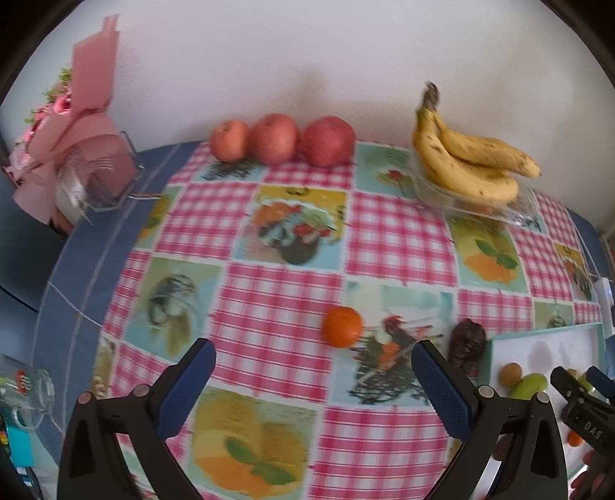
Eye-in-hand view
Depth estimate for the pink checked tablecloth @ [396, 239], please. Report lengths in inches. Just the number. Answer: 9.7
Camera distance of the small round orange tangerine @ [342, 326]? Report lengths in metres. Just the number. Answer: 0.184
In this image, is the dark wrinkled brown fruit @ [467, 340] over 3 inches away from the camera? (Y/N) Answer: Y.
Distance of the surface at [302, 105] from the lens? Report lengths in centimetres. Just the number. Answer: 31.2
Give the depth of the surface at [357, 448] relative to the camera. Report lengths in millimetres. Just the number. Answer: 158
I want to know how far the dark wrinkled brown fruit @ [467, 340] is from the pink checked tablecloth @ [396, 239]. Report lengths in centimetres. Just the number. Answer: 13.2
